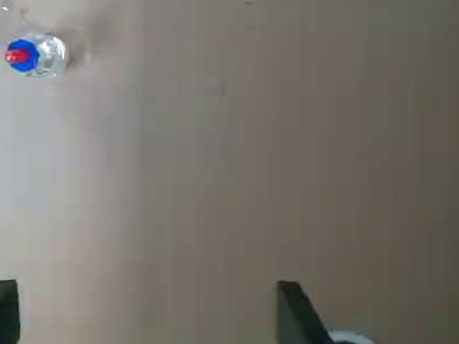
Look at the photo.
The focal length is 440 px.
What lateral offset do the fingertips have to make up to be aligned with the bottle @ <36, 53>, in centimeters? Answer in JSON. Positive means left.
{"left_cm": 14.7}
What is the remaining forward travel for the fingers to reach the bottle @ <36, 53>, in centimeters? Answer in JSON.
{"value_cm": 34.3}
